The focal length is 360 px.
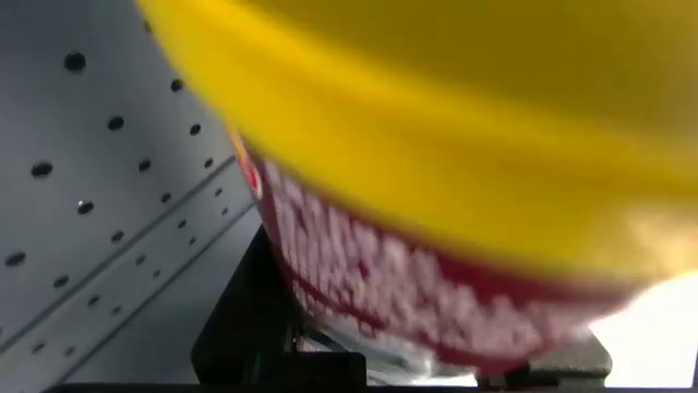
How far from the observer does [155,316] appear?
17.0 cm

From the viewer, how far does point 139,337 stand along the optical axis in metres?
0.167

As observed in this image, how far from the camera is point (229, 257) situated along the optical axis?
0.628 ft

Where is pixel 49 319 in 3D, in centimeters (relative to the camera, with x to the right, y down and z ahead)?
(-10.4, 4.1, 12.3)

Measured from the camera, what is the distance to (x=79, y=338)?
14.3 cm

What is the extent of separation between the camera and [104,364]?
0.159m

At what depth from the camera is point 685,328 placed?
0.220 metres

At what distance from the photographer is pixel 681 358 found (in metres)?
0.209

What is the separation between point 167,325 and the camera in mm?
175

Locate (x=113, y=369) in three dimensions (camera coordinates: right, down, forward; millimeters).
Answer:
(-107, 76, 162)

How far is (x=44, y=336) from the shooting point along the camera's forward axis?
126mm
